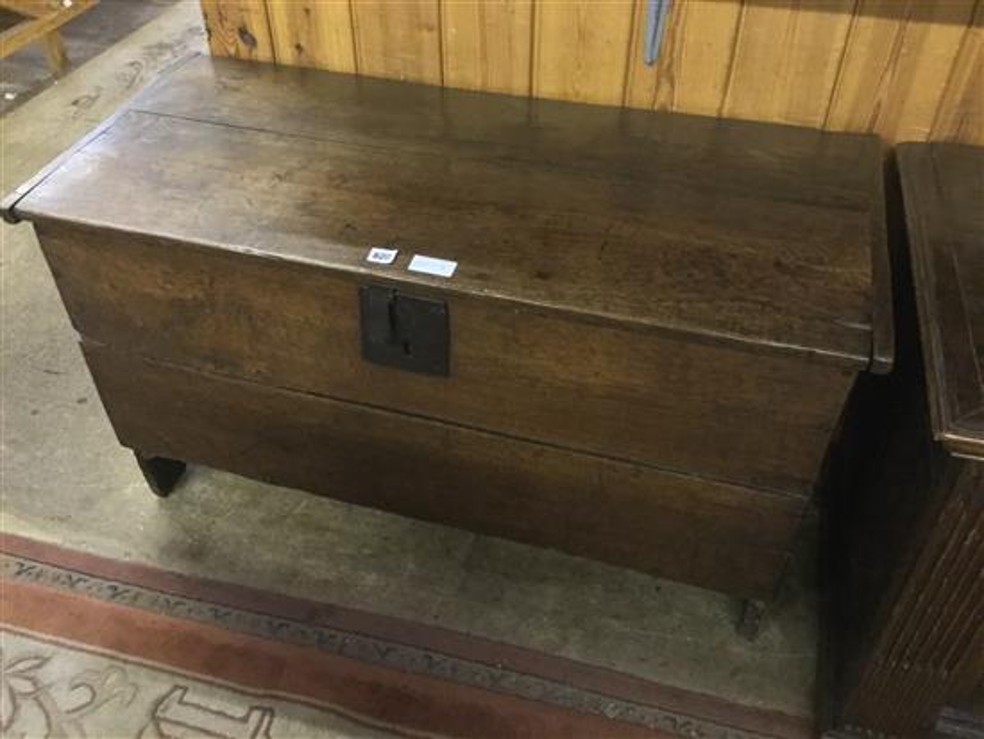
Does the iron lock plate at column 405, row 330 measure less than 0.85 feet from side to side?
Yes.
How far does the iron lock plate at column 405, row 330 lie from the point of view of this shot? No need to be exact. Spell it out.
Six feet.
